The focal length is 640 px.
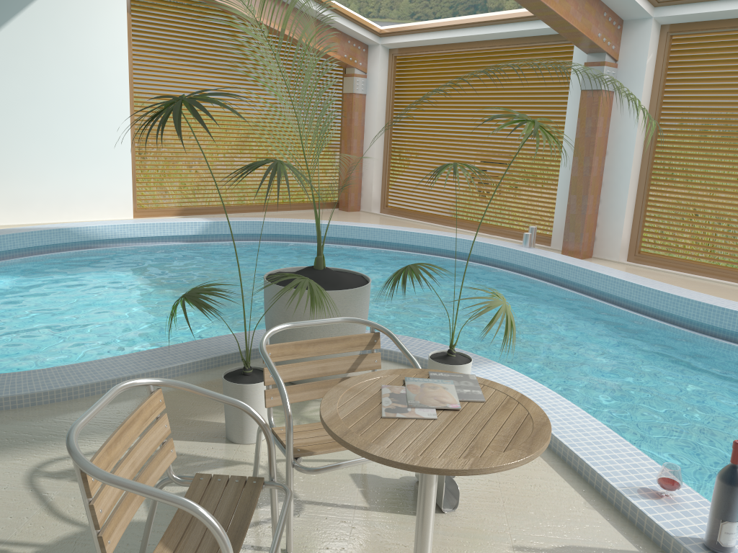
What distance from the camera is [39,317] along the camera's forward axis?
5.79 metres

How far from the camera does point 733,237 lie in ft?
46.9

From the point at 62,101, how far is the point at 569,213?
7162 mm

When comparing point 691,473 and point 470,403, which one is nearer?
point 470,403

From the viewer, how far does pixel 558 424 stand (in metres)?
3.38

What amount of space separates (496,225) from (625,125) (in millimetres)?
2843

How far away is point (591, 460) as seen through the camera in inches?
119

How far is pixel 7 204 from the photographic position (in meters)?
8.73

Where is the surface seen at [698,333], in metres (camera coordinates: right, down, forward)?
(3.28, 0.56, 6.35)

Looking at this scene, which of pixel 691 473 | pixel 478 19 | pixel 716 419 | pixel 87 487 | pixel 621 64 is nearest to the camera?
pixel 87 487

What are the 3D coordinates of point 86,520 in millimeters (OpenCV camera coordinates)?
(-1110, 957, 2507)

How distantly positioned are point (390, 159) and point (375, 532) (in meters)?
10.3

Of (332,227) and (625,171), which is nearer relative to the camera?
(625,171)

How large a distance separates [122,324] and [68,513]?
3.37 m

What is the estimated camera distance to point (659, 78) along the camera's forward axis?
8.02 meters

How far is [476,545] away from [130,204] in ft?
28.4

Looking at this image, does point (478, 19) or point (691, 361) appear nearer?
point (691, 361)

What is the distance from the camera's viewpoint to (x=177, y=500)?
157cm

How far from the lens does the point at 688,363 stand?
18.0 feet

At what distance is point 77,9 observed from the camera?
8801 mm

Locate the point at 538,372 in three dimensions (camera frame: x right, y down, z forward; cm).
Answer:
(135, 76, 507)

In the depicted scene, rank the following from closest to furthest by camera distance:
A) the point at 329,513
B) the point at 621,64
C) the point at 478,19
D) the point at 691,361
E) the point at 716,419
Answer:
the point at 329,513
the point at 716,419
the point at 691,361
the point at 621,64
the point at 478,19

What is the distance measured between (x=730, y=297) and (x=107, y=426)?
6.36 meters
